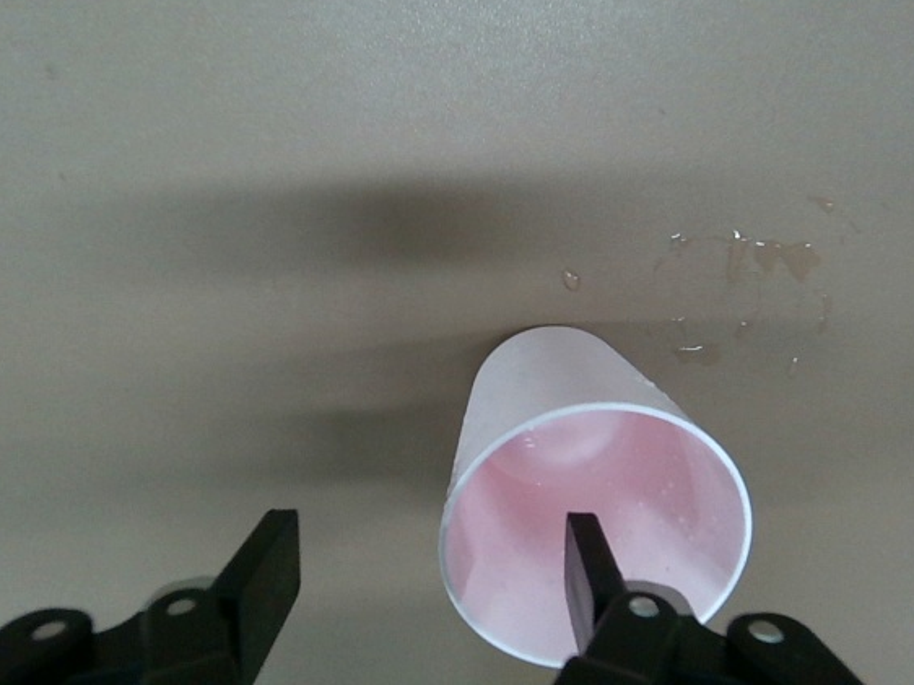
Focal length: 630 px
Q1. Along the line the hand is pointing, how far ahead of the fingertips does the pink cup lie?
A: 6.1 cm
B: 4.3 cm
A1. A

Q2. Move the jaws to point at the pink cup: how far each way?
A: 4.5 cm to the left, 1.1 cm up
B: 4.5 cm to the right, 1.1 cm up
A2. B

